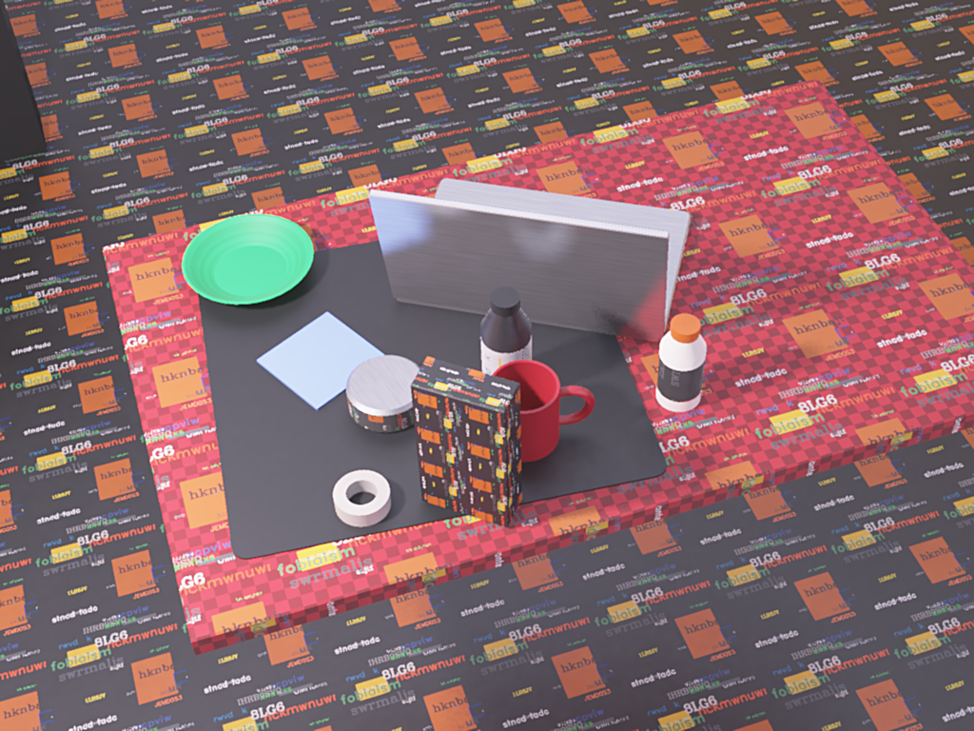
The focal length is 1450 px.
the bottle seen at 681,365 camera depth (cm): 148
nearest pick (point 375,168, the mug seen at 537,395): mug seen at 537,395
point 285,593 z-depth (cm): 140
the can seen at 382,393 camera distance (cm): 152
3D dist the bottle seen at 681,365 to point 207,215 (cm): 161
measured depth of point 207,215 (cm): 288
